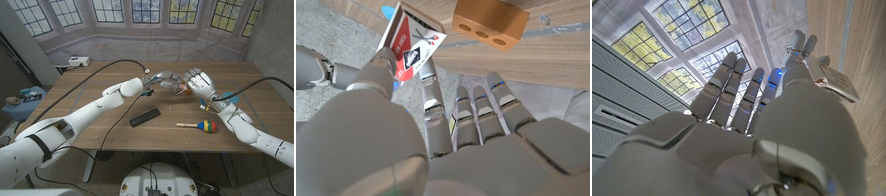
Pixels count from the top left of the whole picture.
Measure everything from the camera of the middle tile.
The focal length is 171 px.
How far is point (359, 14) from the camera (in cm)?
57.3
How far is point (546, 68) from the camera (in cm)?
38.8
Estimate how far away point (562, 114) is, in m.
0.448
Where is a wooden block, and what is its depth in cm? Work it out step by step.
Position in the image: (491, 18)
Edges: (455, 7), (522, 34)
Size in pixels = sqrt((522 - 455)^2 + (34 - 7)^2) = 72 px
True size: about 10.0 cm
Depth = focal length * true size / size in pixels = 171 * 10.0 / 72 = 23.8 cm
